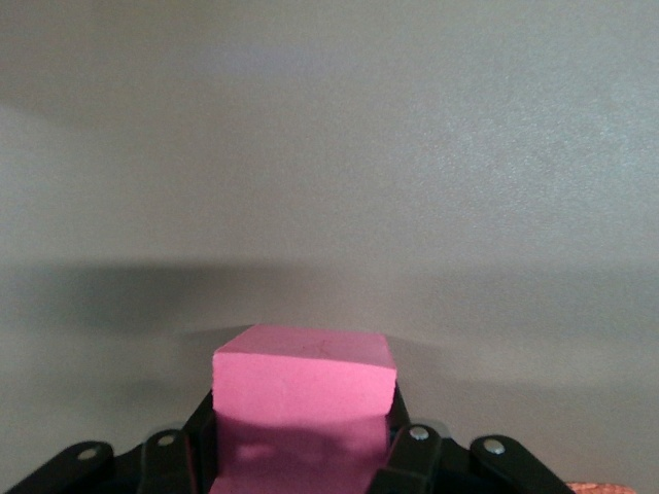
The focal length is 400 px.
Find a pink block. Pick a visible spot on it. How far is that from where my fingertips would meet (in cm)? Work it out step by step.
Where the fingertips would meet: at (305, 393), depth ~ 16.4 cm
Pink block: at (303, 396), depth ~ 12.2 cm
Ahead = object depth - fingertip depth = 12.2 - 16.4 = -4.2 cm
Right of the fingertips ~ 0.2 cm
Down from the fingertips ~ -1.4 cm
Straight-line distance = sqrt(ahead**2 + right**2 + down**2) = sqrt((-4.2)**2 + 0.2**2 + (-1.4)**2) = 4.4 cm
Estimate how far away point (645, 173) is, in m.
0.171
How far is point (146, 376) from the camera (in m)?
0.193
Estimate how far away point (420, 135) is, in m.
0.176
